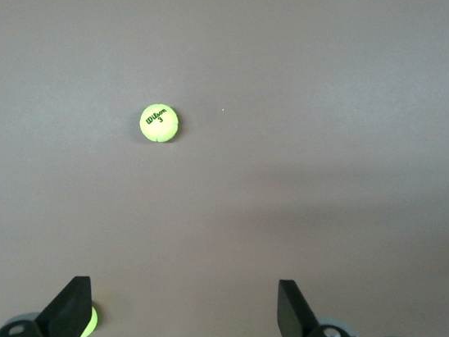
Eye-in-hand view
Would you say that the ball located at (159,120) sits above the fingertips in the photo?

Yes.

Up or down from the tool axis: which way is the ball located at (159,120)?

It's up.

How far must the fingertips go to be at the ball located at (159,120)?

About 16.7 inches from the ball located at (159,120).

